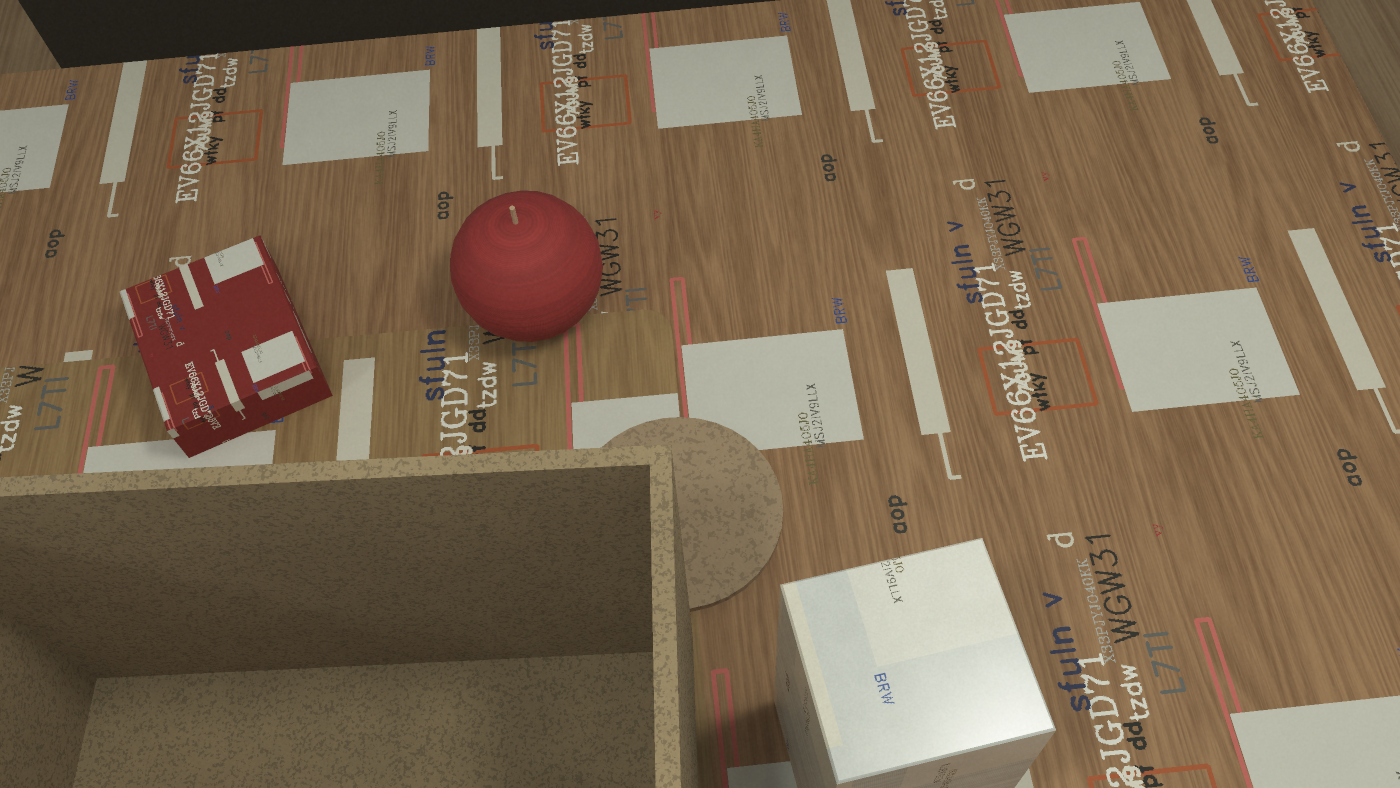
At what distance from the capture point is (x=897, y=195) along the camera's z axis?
25.81 inches

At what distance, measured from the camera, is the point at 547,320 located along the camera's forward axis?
577 mm

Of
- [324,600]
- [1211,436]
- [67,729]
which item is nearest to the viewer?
[324,600]

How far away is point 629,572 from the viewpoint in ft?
1.49

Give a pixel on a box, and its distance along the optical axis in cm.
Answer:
[907,676], 39.3 cm

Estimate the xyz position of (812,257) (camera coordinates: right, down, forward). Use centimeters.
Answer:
(5.7, -7.0, 63.6)

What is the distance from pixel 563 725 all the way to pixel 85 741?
0.20 m

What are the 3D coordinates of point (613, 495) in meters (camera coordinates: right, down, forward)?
(-0.028, 0.033, 0.401)

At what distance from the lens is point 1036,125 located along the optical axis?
678 millimetres

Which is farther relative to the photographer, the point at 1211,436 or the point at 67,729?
the point at 1211,436

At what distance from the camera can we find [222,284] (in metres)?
0.60

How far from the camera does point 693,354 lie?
1.996ft

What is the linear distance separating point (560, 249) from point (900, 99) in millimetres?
235

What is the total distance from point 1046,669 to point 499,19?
590 millimetres

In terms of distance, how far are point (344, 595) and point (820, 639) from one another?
182 mm

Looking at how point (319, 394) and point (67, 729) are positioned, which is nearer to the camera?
point (67, 729)

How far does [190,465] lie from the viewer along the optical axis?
0.58m

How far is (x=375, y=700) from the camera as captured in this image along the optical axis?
0.52 meters
